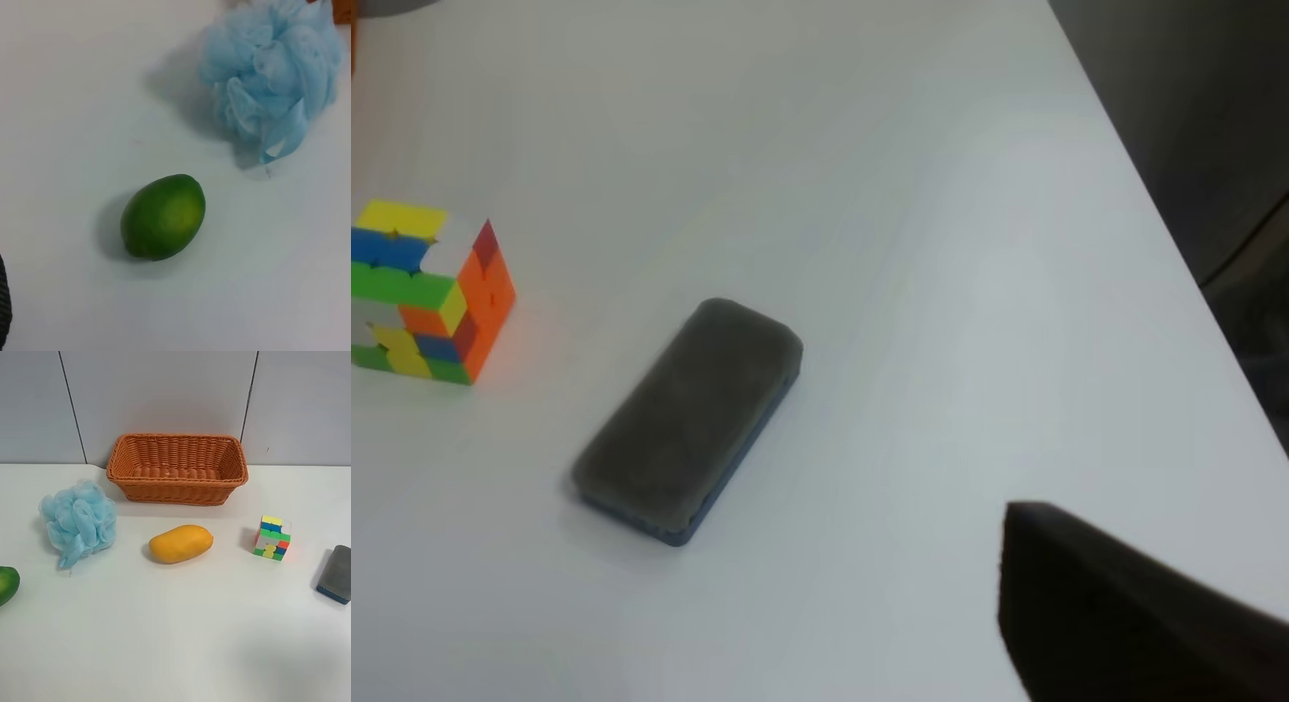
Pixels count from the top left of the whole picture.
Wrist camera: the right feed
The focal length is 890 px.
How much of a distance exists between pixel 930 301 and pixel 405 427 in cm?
25.3

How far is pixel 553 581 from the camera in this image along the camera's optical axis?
357 mm

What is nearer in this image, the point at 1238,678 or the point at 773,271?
the point at 1238,678

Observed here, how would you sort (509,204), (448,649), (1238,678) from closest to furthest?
(1238,678), (448,649), (509,204)

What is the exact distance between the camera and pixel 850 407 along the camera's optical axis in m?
0.415

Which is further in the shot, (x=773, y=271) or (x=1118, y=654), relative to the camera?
(x=773, y=271)

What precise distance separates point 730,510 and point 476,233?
15.8 cm

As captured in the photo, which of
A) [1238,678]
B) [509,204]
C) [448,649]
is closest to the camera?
[1238,678]

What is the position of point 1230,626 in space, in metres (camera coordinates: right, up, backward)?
(0.039, -0.027, -0.085)

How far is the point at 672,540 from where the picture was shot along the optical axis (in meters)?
0.357

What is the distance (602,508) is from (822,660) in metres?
0.110

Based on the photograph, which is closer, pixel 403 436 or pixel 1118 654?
pixel 1118 654

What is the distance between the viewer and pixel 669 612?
35.3cm

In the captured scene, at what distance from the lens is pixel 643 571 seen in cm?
36.2

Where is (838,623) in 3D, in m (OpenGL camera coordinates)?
(0.008, -0.111, -0.357)

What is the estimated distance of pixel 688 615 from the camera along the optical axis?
1.158 ft

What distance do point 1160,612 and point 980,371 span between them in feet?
1.148

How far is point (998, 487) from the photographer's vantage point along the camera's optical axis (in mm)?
397

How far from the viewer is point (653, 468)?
364 millimetres

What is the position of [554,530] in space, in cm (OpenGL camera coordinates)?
(-10.9, -7.6, -36.8)

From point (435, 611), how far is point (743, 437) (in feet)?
0.444

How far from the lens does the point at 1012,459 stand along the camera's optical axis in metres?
0.406
